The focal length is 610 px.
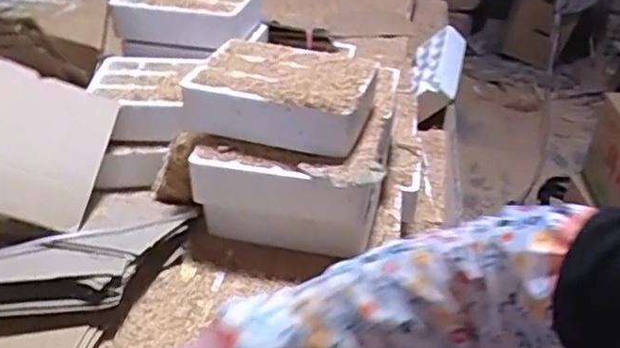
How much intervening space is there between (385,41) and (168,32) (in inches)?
30.82

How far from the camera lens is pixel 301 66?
89.3 cm

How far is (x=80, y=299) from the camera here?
74.1cm

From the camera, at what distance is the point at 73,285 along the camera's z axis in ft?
2.433

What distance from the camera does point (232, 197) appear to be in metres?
0.842

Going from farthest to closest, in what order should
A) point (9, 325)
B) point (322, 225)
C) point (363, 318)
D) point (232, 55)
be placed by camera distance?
1. point (232, 55)
2. point (322, 225)
3. point (9, 325)
4. point (363, 318)

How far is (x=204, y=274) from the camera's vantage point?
2.836 feet

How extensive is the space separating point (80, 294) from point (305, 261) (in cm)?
32.0

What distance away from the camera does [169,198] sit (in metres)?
0.979

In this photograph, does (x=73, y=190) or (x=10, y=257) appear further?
(x=73, y=190)

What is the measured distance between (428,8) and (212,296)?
1823mm

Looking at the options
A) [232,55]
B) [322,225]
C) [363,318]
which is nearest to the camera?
[363,318]

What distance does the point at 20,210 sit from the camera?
819 mm

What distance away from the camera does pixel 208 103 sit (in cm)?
86.3

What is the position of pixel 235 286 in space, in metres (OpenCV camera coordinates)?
(-0.104, 0.156, 0.851)

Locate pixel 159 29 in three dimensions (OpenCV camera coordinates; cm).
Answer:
(-28.8, -27.8, 117.5)

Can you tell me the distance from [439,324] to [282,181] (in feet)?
1.558

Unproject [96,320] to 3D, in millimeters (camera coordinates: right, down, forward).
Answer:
(-258, 177, 744)

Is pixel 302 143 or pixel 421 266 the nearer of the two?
pixel 421 266

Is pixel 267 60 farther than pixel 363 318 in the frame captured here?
Yes

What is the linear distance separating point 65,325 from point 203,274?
19.4cm

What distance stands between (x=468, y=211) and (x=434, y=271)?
2.286m

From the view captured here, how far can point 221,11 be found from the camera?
3.784 feet
